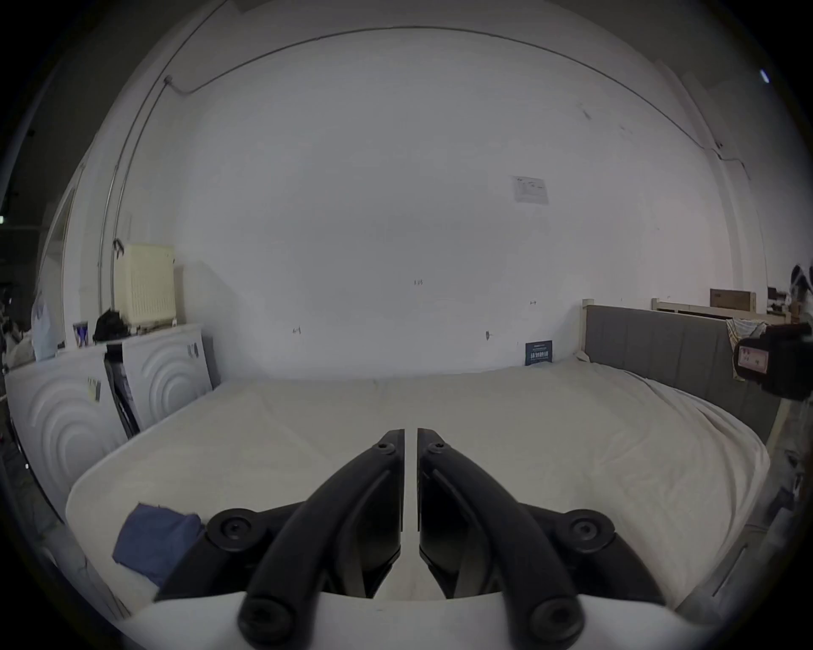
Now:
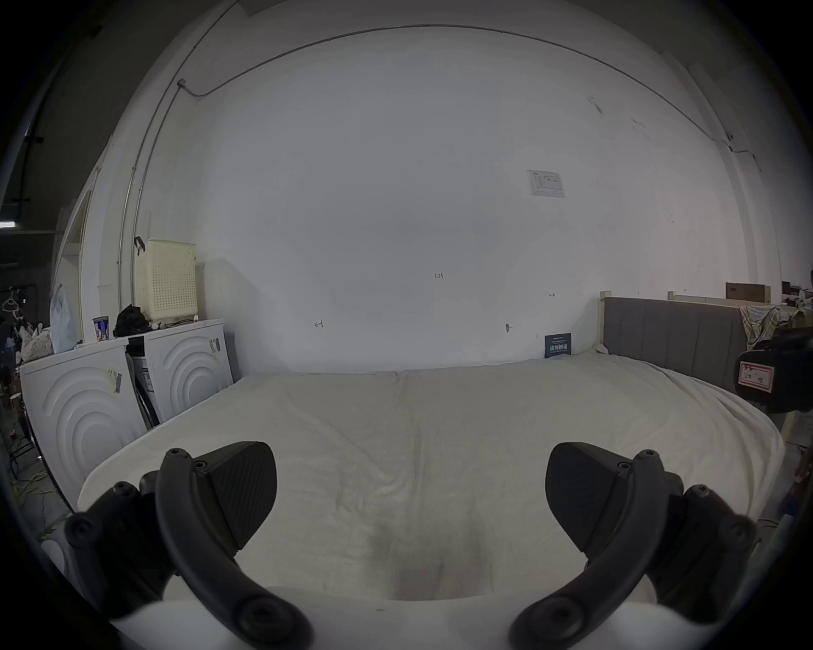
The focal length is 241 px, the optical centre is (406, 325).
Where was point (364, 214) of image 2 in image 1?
[344, 218]
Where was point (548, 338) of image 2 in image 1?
[528, 345]
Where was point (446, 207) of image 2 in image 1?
[427, 212]
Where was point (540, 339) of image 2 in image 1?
[521, 347]
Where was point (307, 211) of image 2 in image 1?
[286, 214]
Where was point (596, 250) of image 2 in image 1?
[579, 258]
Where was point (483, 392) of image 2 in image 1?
[461, 403]
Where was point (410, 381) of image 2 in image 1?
[387, 389]
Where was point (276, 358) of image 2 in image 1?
[254, 364]
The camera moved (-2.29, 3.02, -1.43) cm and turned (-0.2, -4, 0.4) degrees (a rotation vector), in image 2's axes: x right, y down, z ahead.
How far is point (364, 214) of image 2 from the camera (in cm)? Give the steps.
Match in image 1: (344, 218)
Lens distortion: too large to triangulate
Depth by eye: about 114.3 cm
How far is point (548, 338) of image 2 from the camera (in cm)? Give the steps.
Match in image 1: (528, 345)
Lens distortion: too large to triangulate
Depth by eye: about 116.6 cm
